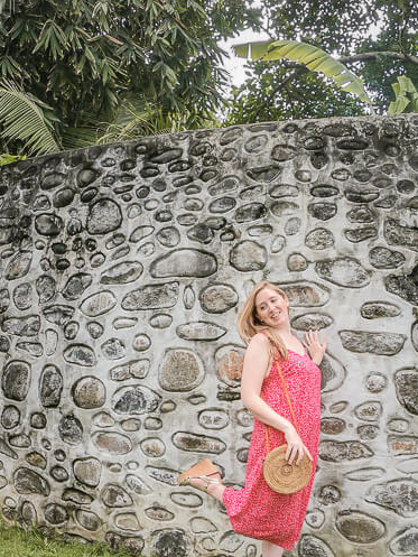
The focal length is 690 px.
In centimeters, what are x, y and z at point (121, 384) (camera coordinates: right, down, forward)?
(-52, 64, 415)

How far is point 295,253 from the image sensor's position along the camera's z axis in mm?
3796

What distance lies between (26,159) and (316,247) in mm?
2192

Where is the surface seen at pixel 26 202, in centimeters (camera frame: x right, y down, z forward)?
(-120, -49, 479)

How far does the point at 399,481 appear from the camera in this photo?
3461mm

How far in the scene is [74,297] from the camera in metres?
4.43

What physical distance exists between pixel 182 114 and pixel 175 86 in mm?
306

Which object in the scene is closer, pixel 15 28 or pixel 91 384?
pixel 91 384

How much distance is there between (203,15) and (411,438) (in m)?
5.99

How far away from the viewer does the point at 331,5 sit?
10511mm

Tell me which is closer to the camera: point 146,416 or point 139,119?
point 146,416

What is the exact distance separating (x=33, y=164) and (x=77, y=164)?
42 cm

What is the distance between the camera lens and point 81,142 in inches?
274

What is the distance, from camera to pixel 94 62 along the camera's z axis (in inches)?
276

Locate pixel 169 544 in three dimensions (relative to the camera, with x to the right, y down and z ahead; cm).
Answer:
(-23, 154, 391)

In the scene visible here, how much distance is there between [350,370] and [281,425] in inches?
28.1

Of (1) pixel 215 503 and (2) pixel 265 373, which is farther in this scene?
(1) pixel 215 503

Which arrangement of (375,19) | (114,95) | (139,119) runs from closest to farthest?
(139,119), (114,95), (375,19)

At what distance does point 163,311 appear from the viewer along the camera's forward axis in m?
4.07

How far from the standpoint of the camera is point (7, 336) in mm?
4749

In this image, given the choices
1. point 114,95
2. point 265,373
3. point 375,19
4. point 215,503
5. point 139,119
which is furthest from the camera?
point 375,19

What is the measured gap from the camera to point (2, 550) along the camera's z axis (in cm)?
422

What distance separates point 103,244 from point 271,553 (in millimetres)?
2117
